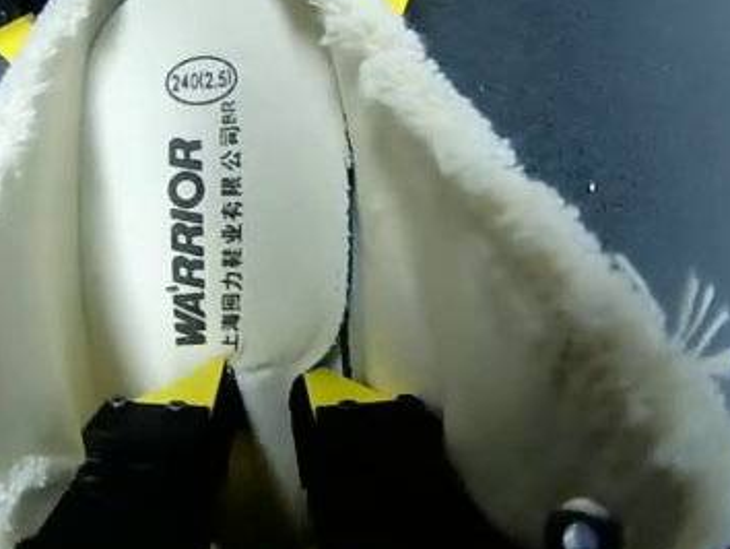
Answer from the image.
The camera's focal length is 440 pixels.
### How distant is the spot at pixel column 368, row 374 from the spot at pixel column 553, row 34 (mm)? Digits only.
106

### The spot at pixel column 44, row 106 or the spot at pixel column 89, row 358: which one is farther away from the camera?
spot at pixel column 89, row 358

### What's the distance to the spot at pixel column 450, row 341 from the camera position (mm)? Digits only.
71

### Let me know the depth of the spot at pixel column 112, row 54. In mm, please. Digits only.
76

